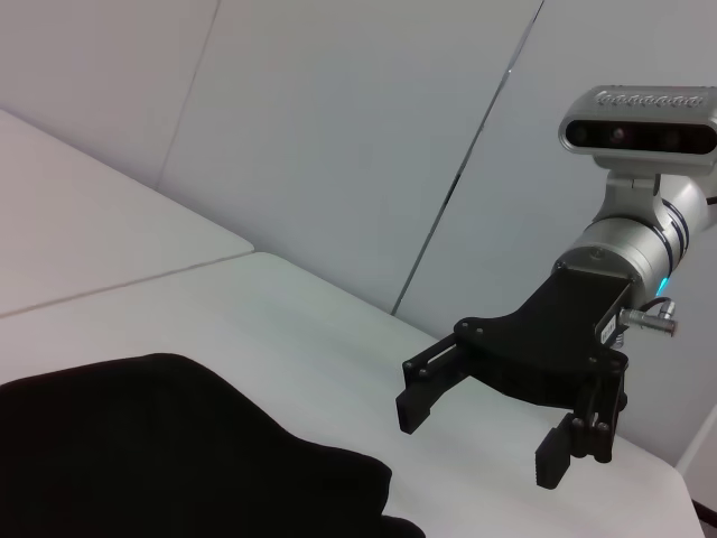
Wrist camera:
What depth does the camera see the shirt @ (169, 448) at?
0.43 metres.

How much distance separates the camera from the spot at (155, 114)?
0.96 metres.

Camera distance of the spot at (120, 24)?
0.95 metres.

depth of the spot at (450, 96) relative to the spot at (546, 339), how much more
0.47 metres.

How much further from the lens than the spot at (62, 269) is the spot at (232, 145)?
0.31 metres.

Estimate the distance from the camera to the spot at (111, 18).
0.95 metres.

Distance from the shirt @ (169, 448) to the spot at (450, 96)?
0.57 metres.

